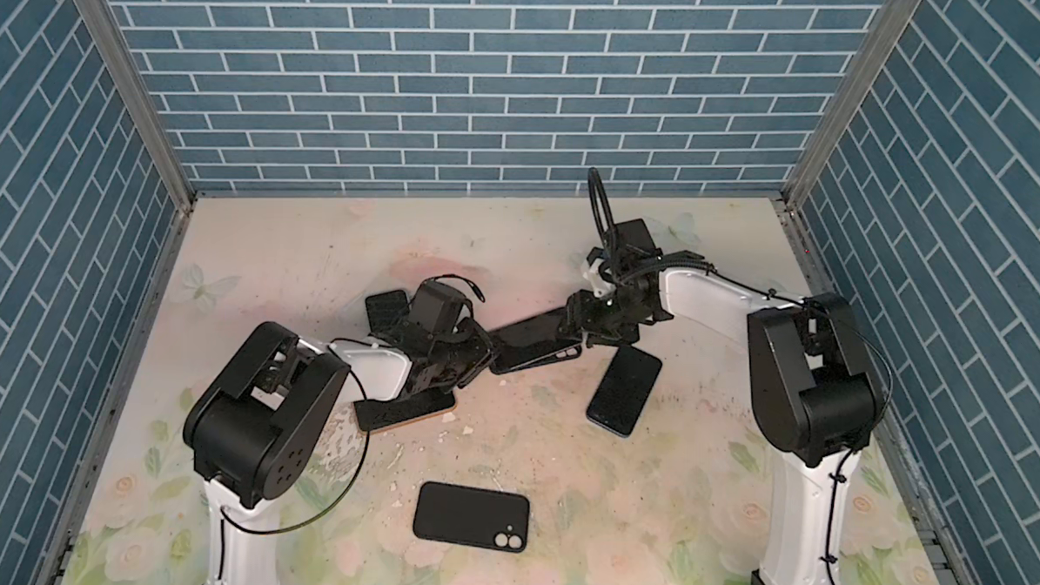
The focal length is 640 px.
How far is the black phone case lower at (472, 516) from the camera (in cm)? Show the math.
True size ≈ 15.3 cm
Endpoints: (415, 507), (528, 525)
Size in the image = sqrt((528 - 415)^2 + (525 - 507)^2) = 114 px
Distance = focal length * true size / size in the image = 640 * 15.3 / 114 = 85.9 cm
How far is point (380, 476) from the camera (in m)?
0.893
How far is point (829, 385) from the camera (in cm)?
56.6
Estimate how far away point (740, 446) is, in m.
0.924
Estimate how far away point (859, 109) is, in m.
1.088
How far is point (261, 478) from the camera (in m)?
0.509
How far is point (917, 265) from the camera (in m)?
0.939
